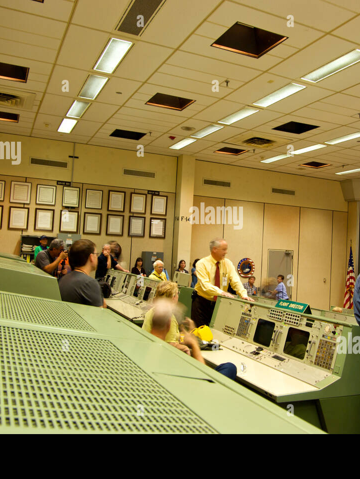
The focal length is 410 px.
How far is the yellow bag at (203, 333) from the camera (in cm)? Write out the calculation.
Edge pixels: (192, 333), (212, 333)
Physical size: about 16.4 cm
Apparent size = 212 - 192 = 20 px
Distance from the camera = focal length * physical size / apparent size = 410 * 16.4 / 20 = 336.2 cm
